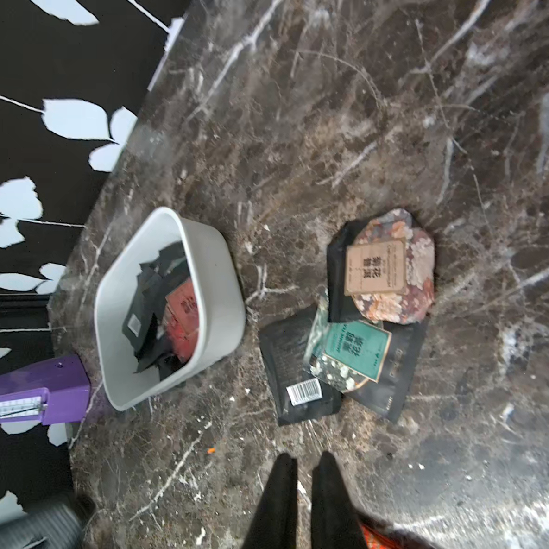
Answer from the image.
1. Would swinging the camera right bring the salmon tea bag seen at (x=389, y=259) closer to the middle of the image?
yes
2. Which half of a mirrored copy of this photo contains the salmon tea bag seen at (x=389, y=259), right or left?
left
